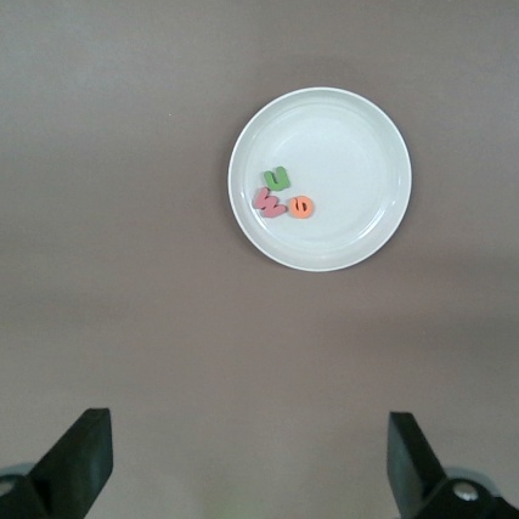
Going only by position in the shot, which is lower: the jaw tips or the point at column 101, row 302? The jaw tips are lower in the shot.
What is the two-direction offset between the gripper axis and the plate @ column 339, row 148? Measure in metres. That's 0.075 metres right and 0.130 metres up.
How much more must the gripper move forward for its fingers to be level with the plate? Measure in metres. 0.373 metres or so.
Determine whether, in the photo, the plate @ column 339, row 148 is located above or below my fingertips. In the photo, the plate @ column 339, row 148 is above the fingertips.
